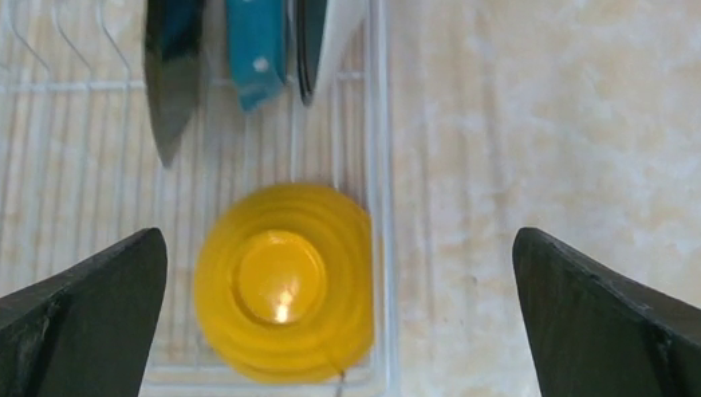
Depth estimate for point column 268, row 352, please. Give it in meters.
I'd say 0.333 meters.
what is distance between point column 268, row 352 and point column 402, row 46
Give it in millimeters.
They're about 231 millimeters apart.
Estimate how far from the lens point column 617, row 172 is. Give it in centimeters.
Looks like 39.0 centimeters.
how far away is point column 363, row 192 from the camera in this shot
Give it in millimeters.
Maybe 404 millimeters.
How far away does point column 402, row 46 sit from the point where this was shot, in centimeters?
That's 41.9 centimeters.
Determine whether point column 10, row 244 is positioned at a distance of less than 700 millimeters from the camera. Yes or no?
yes
